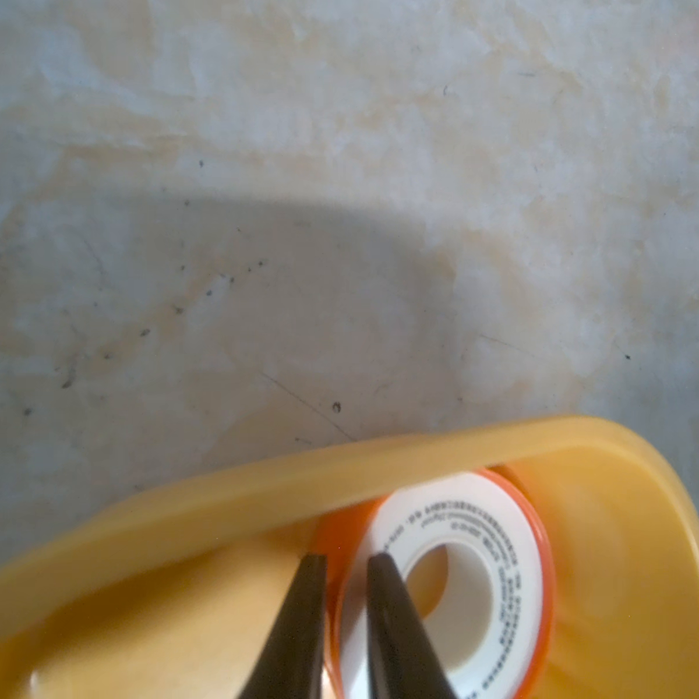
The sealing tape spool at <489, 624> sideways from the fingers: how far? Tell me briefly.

Roughly 0.034 m to the right.

